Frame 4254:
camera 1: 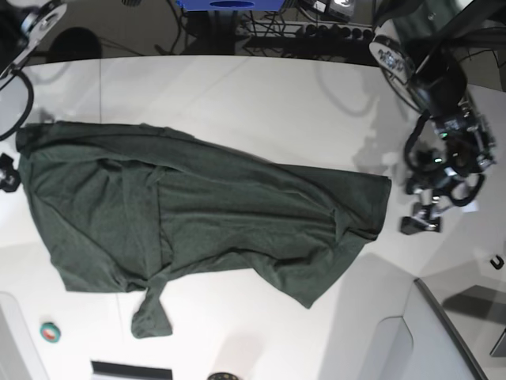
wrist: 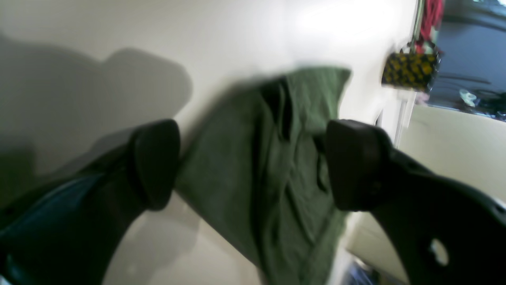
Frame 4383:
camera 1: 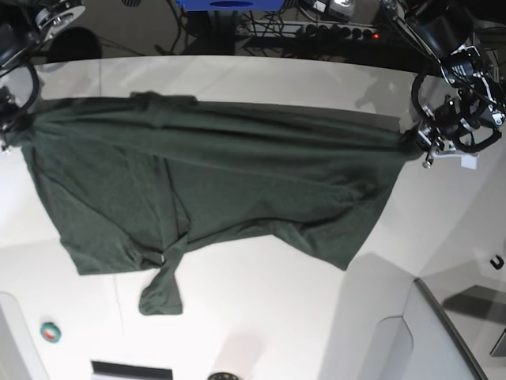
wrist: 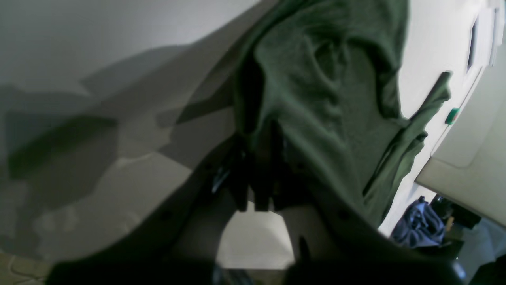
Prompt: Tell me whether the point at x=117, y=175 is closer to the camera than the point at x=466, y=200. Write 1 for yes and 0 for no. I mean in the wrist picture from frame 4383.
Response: 1

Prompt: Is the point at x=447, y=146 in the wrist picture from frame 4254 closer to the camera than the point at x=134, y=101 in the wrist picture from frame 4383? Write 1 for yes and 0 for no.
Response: 0

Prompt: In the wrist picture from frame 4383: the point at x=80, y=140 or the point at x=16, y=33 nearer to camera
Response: point at x=16, y=33

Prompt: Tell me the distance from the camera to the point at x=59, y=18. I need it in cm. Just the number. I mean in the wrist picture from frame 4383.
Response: 8.7

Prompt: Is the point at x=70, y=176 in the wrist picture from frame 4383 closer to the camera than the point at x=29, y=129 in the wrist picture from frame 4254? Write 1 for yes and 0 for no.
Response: 0

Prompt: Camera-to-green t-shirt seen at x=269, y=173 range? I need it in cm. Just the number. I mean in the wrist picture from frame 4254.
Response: 22.2

